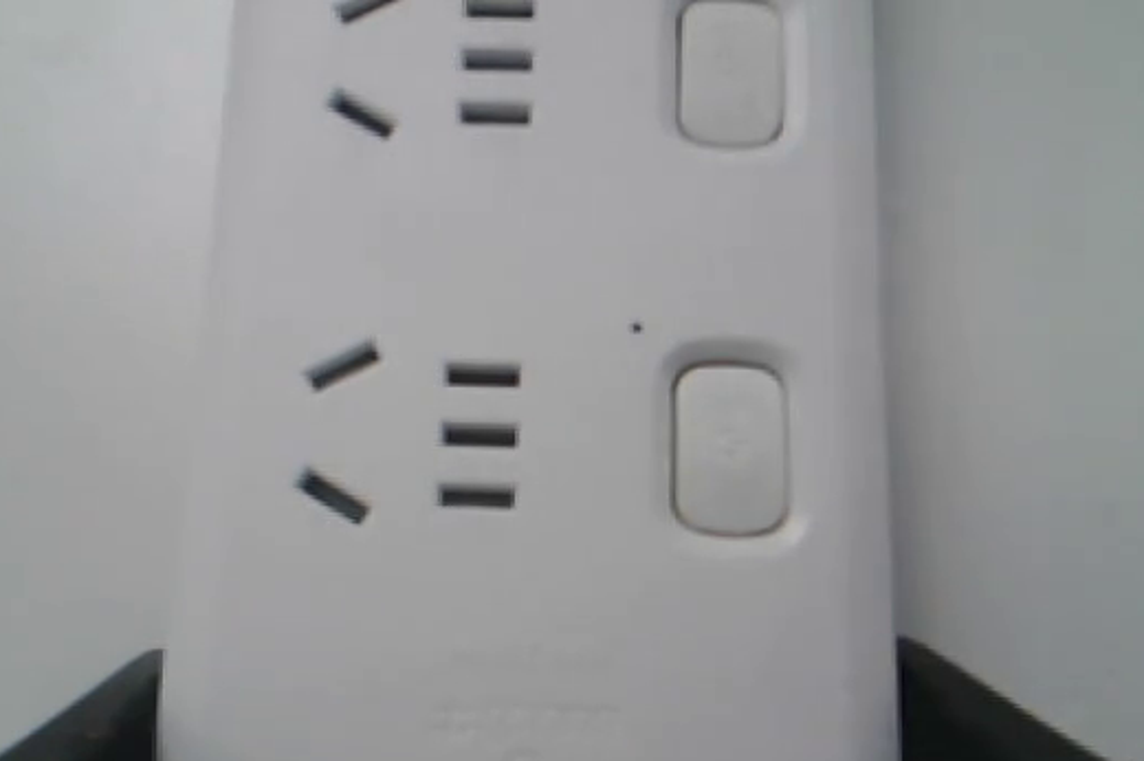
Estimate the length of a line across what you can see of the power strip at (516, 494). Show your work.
Real span: about 6.5 cm
Endpoints: (199, 494), (887, 494)
Apparent span = 887 - 199 = 688 px
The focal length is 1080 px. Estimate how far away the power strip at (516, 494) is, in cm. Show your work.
Distance from the camera = focal length * real span / apparent span = 1080 * 6.5 / 688 = 10.2 cm
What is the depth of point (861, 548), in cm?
10.1
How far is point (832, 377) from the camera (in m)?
0.11
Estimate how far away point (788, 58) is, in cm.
11.6
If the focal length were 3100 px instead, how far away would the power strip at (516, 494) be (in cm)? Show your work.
Distance from the camera = focal length * real span / apparent span = 3100 * 6.5 / 688 = 29.3 cm
